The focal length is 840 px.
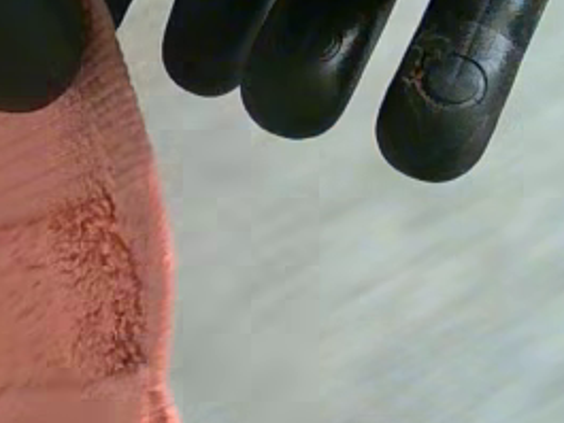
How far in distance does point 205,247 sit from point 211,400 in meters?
0.109

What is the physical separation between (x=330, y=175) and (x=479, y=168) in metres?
0.120

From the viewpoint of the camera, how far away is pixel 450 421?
25.93 inches

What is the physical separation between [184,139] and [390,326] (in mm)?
208

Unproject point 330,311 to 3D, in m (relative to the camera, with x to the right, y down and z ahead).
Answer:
(0.034, 0.072, 0.629)

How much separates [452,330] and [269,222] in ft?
0.541

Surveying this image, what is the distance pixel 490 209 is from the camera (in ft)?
2.174

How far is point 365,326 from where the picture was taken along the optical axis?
637mm

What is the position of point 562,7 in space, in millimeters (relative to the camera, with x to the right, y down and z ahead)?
(217, -160, 676)

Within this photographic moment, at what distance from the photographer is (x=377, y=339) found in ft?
2.101

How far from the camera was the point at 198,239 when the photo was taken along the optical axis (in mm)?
596

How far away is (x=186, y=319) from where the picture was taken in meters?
0.598

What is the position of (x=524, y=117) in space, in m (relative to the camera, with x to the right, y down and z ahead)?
(0.184, -0.073, 0.669)

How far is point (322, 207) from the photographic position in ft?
2.045

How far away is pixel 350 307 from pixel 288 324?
0.048m

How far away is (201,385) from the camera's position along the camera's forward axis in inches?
23.62

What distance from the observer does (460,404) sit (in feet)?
2.170
